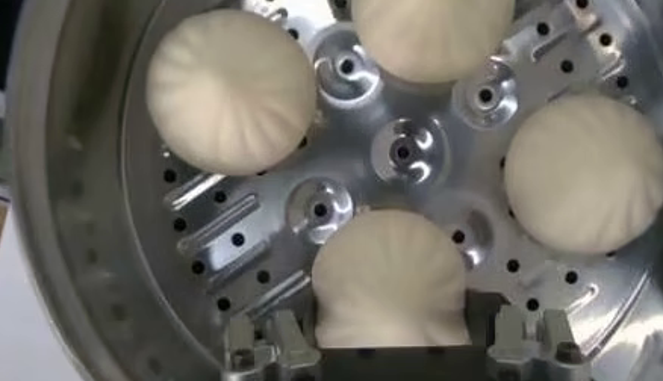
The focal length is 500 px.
Guess how far the point at <320, 96> is from the lens. [centimetres] Tell me briefly. Answer: Depth: 25.1 centimeters.
hey which is further back, the point at <9, 345> or the point at <477, 238>
Tell me briefly. Answer: Farther: the point at <9, 345>
Guess how far the point at <572, 5> is from the lens. [centimetres] Tell me briefly. Answer: 24.1 centimeters, roughly.
Need depth of the point at <591, 147> from the camera. [centimetres] Tell me briefly. Answer: Approximately 20.7 centimeters.
The point at <418, 278> is how far from the camera, in centimetres? Tell me briefly. Answer: 22.2 centimeters.
What's the distance to the point at <535, 118> from the camera position, in centimetres? Tell me briefly. Answer: Roughly 22.5 centimeters from the viewpoint.
